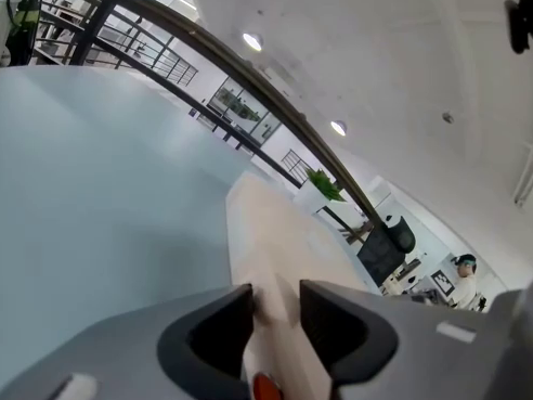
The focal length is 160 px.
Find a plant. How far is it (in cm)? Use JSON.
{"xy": [319, 179], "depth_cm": 49.2}
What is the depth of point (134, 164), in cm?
15.4
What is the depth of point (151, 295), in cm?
8.6
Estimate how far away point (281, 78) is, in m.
4.706
